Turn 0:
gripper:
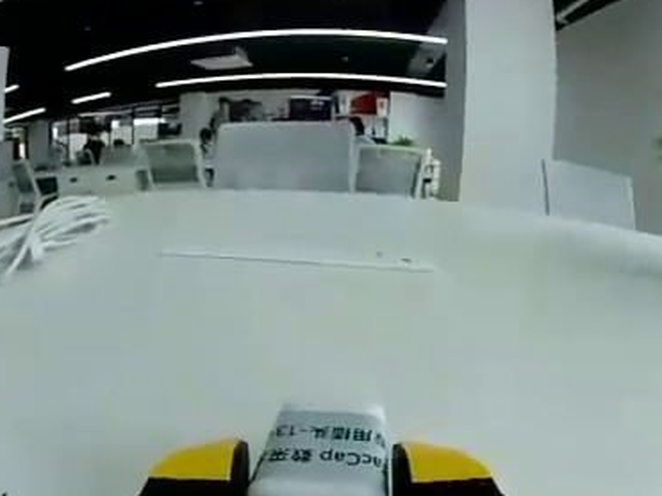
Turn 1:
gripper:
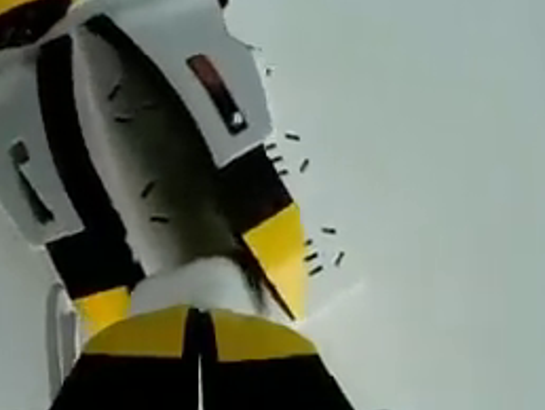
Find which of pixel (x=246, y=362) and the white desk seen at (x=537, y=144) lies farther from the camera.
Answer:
The white desk seen at (x=537, y=144).
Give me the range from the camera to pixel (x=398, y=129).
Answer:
245 mm.
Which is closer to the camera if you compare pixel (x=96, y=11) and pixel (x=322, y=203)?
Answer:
Pixel (x=96, y=11).
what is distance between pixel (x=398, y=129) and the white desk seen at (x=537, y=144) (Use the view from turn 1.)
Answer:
124 mm.
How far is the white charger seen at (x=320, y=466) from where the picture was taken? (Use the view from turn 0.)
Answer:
82 mm.
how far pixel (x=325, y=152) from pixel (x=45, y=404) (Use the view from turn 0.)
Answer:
1108 mm.
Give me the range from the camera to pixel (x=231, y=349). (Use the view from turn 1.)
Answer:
96 mm.
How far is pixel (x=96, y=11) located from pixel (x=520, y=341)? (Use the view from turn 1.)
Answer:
309 mm.
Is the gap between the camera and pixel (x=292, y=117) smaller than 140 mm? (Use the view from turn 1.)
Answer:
No.
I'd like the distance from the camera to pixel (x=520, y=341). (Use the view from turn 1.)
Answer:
262 mm.
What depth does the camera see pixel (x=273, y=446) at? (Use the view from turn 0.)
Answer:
90 mm.
